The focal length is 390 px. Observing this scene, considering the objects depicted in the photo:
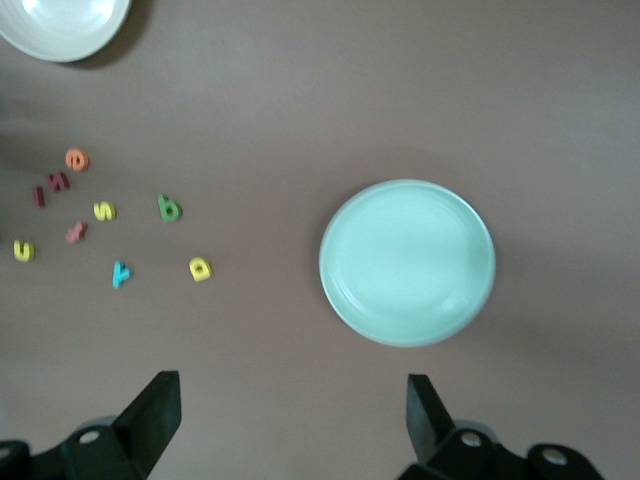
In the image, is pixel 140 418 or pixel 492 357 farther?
pixel 492 357

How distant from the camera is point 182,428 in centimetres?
58.4

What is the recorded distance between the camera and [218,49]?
44.2 centimetres

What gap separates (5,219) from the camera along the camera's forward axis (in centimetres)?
53.2

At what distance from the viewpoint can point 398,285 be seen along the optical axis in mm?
477

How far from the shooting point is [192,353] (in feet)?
1.796

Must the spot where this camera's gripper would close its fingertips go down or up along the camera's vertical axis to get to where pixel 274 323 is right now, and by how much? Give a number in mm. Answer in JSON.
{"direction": "down", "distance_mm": 50}

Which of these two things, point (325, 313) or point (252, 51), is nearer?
point (252, 51)

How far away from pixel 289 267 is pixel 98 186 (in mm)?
272

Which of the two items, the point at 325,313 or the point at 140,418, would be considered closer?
the point at 140,418

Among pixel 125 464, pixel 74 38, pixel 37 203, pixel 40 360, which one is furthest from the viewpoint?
pixel 40 360

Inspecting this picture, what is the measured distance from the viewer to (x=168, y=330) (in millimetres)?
543

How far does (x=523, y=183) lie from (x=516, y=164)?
0.023 m

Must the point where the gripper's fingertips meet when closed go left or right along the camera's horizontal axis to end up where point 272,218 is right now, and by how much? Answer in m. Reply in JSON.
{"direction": "left", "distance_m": 0.052}

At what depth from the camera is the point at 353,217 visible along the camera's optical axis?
0.458 metres

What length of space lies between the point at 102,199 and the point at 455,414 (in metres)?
0.548

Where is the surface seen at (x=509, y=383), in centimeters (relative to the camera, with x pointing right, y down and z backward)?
(24.0, 18.2, -49.2)

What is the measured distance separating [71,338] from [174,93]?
391 mm

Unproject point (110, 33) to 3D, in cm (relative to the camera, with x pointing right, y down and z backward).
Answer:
(-24.3, -23.9, -43.9)

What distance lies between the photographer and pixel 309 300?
503 mm

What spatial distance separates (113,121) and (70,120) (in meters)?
0.059

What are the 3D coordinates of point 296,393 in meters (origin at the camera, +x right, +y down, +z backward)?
(-0.037, 0.213, -0.540)

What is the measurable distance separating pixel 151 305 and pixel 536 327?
50.5 centimetres

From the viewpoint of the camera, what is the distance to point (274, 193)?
1.557 feet

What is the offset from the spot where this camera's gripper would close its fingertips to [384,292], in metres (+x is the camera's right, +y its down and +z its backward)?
(0.088, 0.004, -0.318)

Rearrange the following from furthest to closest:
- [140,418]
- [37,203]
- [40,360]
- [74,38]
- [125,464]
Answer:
[40,360]
[37,203]
[74,38]
[140,418]
[125,464]

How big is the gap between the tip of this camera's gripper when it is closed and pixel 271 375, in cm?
40.1
